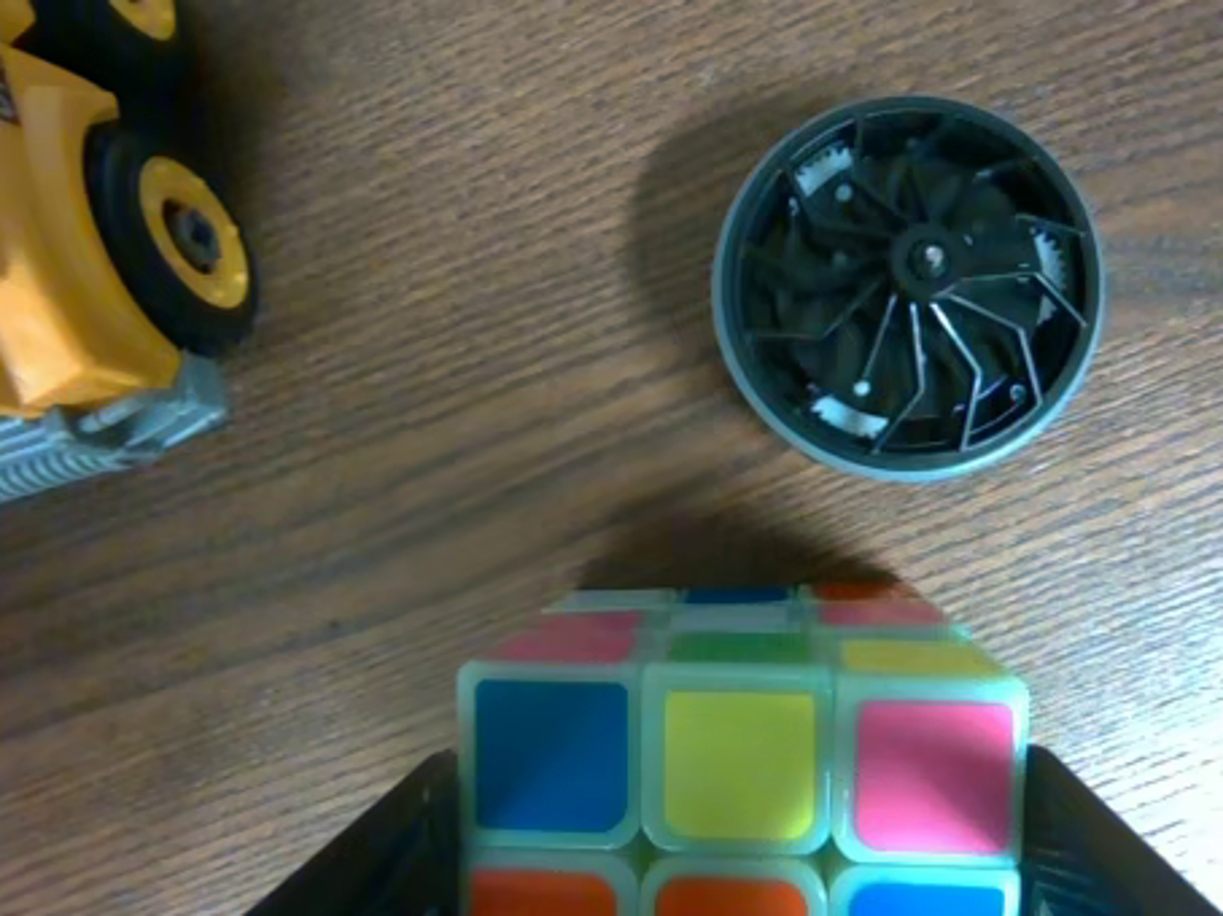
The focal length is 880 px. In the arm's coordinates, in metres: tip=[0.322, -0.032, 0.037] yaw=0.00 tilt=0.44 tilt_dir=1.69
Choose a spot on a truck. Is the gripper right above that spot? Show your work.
Truck: at (52, 257)
Going straight down, the gripper lands at: (704, 802)
Error right in the picture ~ -0.081 m
Error up in the picture ~ 0.062 m
Picture right, in the arm's axes = (cos(yaw), sin(yaw)) = (cos(0.00), sin(0.00)) = (1.000, 0.000)
Picture up, in the arm's axes = (-sin(yaw), cos(yaw)) = (0.000, 1.000)
Move = error right * picture right + error up * picture up = -0.081 * (1.000, 0.000) + 0.062 * (0.000, 1.000) = (-0.081, 0.062) m
Target = tip + move = (0.322, -0.032) + (-0.081, 0.062) = (0.241, 0.030) m
Distance to move = sqrt((-0.081)**2 + 0.062**2) = 0.102 m
Lined up (within 0.02 m)? 0.102 >= 0.02, so no
